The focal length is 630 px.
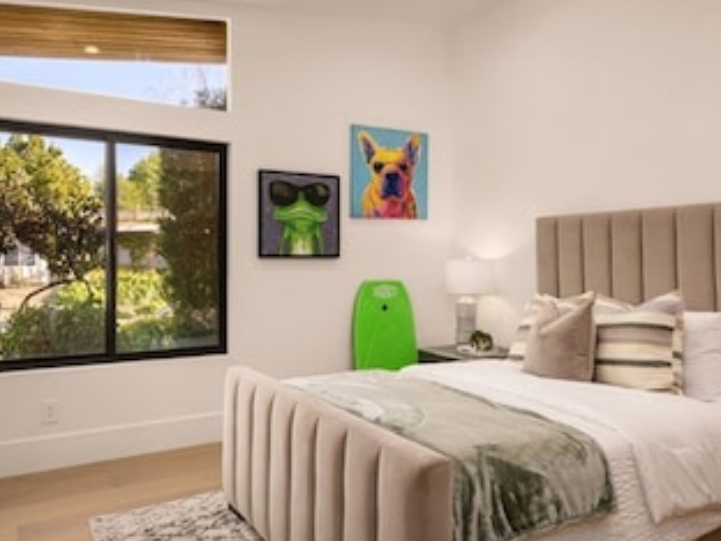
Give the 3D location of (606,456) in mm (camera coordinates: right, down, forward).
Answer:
(798, 597, 1993)

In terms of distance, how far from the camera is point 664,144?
3.24 metres

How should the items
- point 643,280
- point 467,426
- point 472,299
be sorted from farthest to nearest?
point 472,299, point 643,280, point 467,426

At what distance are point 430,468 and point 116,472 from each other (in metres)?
2.67

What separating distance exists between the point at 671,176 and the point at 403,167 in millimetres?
2049

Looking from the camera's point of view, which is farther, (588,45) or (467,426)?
(588,45)

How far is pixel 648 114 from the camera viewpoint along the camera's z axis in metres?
3.32

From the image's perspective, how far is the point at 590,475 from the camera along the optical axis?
1.92m

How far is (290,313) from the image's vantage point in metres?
4.44

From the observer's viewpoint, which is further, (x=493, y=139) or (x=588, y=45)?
(x=493, y=139)

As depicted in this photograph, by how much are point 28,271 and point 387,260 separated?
231 centimetres

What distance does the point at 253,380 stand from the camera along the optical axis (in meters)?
2.77

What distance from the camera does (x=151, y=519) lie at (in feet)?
9.85

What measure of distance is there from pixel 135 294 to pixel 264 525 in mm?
2007

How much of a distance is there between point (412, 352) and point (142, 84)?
259 cm

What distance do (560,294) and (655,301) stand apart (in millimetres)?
905

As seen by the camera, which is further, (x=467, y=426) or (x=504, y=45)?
(x=504, y=45)

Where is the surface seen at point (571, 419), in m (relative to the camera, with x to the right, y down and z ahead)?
(0.76, 0.53, 2.22)

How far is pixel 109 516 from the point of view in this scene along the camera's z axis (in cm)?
307

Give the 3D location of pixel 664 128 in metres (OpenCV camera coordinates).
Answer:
(1.64, -0.76, 3.24)

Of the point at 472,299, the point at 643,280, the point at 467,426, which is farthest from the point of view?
the point at 472,299

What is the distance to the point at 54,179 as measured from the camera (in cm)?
387

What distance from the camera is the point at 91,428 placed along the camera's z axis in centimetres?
390
